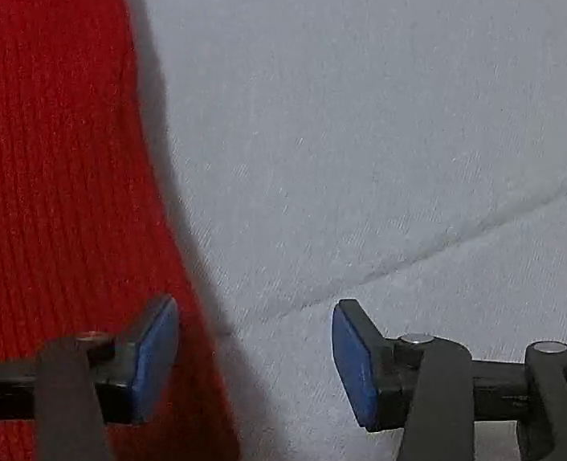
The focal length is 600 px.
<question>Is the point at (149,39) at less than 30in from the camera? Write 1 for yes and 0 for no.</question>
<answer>1</answer>
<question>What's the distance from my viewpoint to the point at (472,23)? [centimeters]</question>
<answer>That's 27.6cm.</answer>
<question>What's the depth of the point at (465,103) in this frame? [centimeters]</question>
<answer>Its depth is about 25.6cm.</answer>
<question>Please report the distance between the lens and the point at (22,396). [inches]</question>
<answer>Around 3.5in.</answer>
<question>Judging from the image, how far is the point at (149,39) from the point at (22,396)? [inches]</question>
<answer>Roughly 8.8in.</answer>
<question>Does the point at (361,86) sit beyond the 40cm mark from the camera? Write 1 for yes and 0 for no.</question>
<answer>0</answer>
